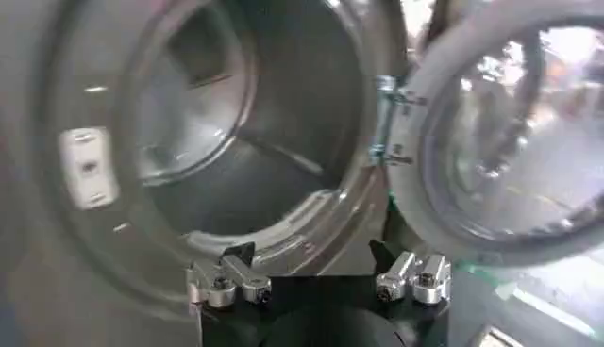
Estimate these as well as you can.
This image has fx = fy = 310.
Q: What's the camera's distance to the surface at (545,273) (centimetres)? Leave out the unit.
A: 95.7
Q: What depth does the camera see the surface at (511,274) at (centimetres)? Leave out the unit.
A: 97.4
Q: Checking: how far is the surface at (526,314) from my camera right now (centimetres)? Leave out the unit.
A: 84.1
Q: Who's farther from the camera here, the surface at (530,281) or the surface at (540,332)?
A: surface at (530,281)
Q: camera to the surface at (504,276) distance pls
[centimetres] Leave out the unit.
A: 97.2
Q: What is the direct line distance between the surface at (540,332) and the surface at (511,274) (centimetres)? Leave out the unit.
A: 20.5
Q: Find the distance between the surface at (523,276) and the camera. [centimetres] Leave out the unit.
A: 95.8
